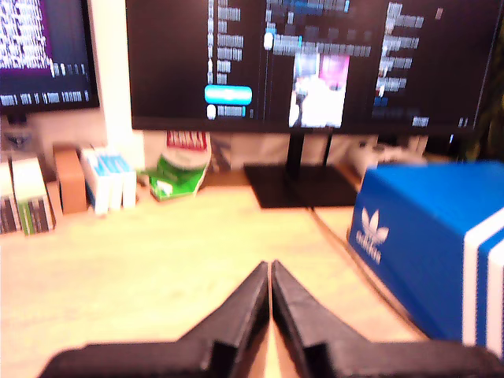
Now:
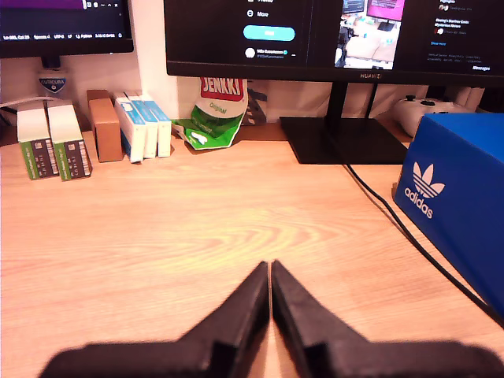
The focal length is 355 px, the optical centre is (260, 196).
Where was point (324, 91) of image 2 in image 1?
[283, 139]
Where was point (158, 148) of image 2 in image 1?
[123, 198]
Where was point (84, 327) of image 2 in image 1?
out of view
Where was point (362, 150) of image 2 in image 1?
[320, 195]
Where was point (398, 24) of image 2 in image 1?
[344, 85]
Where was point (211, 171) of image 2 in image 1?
[176, 220]
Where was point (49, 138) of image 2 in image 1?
[12, 194]
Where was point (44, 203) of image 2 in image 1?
[6, 260]
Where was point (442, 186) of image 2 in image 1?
[387, 230]
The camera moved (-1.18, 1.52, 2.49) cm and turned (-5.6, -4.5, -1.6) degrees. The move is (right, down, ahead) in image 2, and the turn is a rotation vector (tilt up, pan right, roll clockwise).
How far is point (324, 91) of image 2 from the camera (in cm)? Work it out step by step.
Match in image 1: (283, 139)
Lens distortion: small
With the camera's turn undone = (283, 139) rotated by (5.6, 4.5, 1.6) degrees = (314, 103)
Disparity in y = 103 - 91 = 12 px
Pixels from centre = 103 - 196 = -93 px
Depth = (focal length × move down - pixels from centre × move ahead) / disparity = (355 × 1.52 - (-93) × 2.49) / 12 = (539.6 - (-231.57)) / 12 = 771.17 / 12 = 64.3 cm
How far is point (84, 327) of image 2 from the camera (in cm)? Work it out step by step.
Match in image 1: out of view, so can't triangulate
Depth by eye ≈ 26.0 cm
